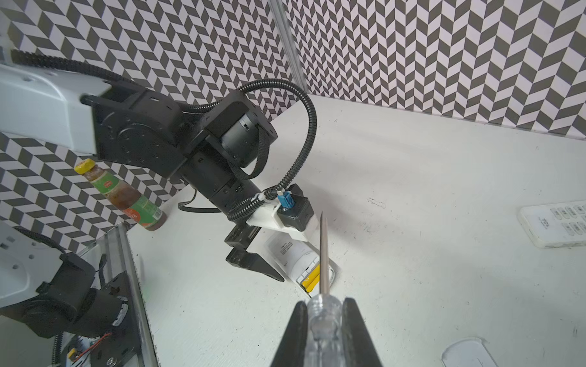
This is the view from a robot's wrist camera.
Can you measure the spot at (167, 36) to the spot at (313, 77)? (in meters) 0.436 meters.
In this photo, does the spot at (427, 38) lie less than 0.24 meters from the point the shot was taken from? Nope.
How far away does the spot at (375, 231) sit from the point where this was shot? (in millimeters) 351 millimeters.
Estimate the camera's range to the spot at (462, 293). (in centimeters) 24.6 centimeters.
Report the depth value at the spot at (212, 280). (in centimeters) 40.9 centimeters.
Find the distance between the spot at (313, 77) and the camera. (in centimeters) 78.4 centimeters.
